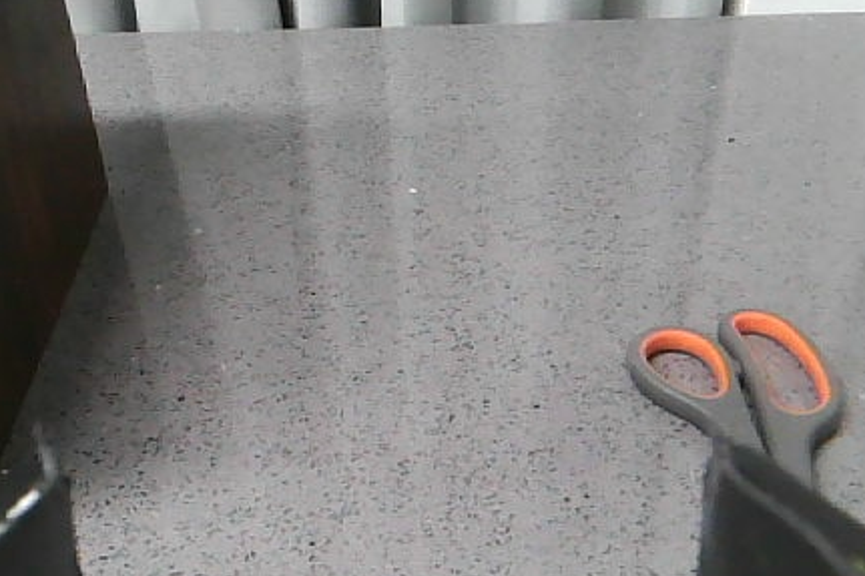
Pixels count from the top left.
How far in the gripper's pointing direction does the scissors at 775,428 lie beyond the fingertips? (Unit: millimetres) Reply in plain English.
The scissors at 775,428: 221 mm.
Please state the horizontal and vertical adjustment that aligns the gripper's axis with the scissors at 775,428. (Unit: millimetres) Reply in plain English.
You'd move 146 mm to the right and 118 mm down.
